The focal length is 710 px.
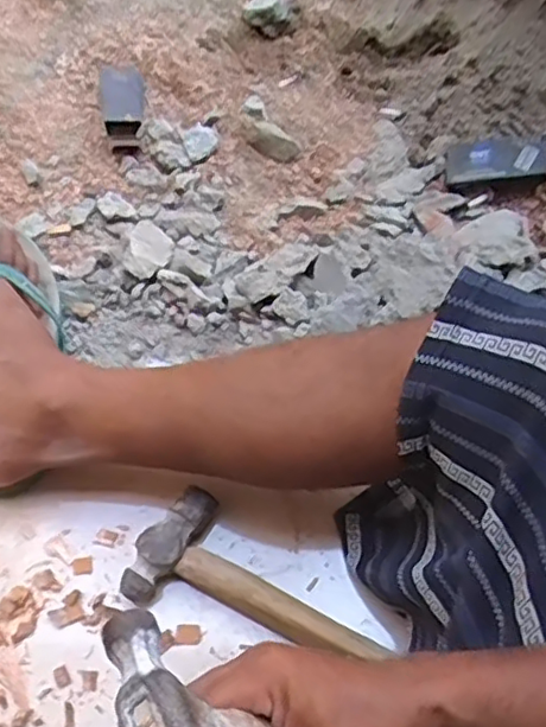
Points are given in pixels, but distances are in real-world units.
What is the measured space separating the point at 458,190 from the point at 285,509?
41.8 centimetres

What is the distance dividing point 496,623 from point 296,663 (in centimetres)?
17.0

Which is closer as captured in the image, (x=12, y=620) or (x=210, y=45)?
(x=12, y=620)

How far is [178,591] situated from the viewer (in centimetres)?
61.5

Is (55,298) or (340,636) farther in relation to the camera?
(55,298)

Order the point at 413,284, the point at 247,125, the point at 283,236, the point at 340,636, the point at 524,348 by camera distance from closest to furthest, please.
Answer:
the point at 524,348
the point at 340,636
the point at 413,284
the point at 283,236
the point at 247,125

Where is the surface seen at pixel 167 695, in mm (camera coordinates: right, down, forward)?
(-46, 146, 295)

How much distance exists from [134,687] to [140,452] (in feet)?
0.988

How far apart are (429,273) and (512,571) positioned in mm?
321

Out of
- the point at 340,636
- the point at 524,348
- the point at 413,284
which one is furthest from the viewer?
the point at 413,284

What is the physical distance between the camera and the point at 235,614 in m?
0.590

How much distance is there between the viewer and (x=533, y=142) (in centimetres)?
78.1

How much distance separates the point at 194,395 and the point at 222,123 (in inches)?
17.34

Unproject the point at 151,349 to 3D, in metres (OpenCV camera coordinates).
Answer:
(-0.123, -0.012, 0.730)

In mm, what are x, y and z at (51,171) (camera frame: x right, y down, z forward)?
(-251, -214, 851)

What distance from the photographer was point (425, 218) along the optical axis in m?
0.768

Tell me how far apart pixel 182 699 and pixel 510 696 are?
0.180m

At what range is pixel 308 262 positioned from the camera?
71.1 cm

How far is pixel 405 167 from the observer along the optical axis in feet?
2.701

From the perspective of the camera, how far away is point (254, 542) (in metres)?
0.624

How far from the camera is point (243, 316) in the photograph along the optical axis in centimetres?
70.4

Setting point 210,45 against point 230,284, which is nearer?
point 230,284

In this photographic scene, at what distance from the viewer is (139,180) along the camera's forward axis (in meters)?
0.846
